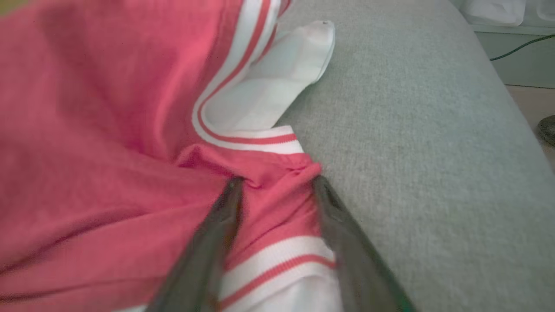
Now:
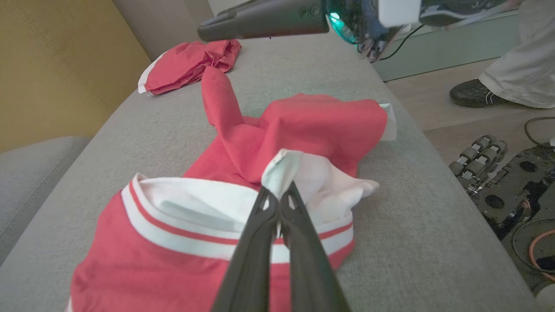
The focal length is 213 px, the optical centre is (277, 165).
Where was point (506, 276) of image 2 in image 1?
out of view
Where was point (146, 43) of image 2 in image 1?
out of view
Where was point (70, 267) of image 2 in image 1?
out of view
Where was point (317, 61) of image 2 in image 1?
[416, 14]
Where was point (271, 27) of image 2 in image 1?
out of view
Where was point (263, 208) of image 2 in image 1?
moved
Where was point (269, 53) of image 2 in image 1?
out of view
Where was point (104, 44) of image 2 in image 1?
out of view
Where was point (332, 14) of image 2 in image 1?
out of view
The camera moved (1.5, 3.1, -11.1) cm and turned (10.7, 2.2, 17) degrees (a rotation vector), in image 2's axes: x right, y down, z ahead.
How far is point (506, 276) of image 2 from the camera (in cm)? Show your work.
Same point in image 1: out of view, so can't triangulate
Estimated depth ≈ 11.9 cm
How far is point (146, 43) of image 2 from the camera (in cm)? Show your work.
Same point in image 1: out of view, so can't triangulate
Estimated depth ≈ 66.4 cm
